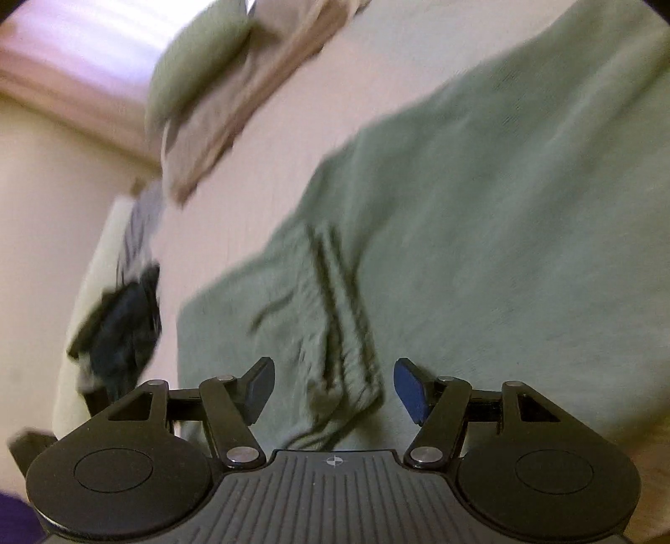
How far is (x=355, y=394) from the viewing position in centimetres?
18.9

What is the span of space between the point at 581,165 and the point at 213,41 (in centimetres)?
76.6

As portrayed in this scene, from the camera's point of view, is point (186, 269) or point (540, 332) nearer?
point (540, 332)

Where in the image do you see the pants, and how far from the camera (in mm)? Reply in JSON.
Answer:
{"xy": [482, 201], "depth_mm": 172}

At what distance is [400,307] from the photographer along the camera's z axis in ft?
0.638

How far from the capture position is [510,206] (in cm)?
15.7

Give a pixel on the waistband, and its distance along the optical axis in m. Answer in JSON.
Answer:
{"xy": [348, 335], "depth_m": 0.209}

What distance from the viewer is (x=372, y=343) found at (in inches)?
7.95

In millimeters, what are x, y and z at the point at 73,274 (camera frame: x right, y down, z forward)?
(-1374, -84, 1206)

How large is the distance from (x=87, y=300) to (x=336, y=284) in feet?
4.555

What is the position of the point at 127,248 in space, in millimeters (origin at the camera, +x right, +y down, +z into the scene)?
(-938, -189, 1184)

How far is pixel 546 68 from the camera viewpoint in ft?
0.461

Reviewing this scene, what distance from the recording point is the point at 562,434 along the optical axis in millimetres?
54

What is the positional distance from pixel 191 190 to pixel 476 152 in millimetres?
791

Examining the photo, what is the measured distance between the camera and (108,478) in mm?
40

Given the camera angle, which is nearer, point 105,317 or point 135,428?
point 135,428

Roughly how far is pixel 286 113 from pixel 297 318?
443mm

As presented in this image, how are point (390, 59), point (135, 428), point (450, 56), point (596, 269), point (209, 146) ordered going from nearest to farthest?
point (135, 428), point (596, 269), point (450, 56), point (390, 59), point (209, 146)

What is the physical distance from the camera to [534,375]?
0.399 feet
